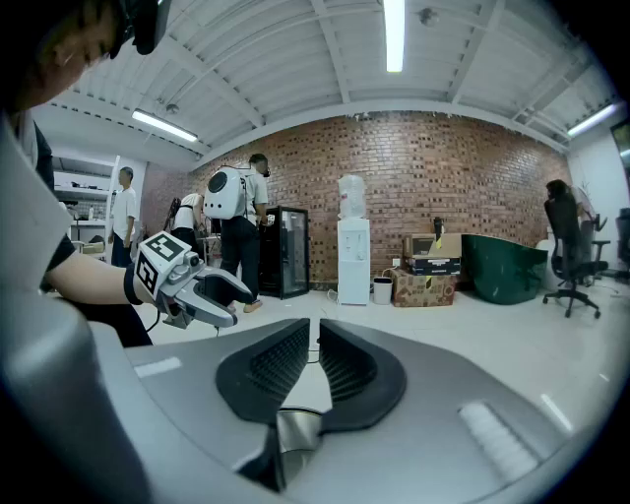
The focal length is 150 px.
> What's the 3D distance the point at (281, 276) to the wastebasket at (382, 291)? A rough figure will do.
1.1 m
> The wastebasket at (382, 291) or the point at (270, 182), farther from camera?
the point at (270, 182)
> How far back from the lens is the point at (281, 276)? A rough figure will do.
1.7 m
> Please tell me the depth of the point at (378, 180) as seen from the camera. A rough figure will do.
1.7 m
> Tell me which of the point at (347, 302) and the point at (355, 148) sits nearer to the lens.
the point at (347, 302)
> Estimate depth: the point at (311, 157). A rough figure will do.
1.9 m
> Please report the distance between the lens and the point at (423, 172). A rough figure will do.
1.5 m
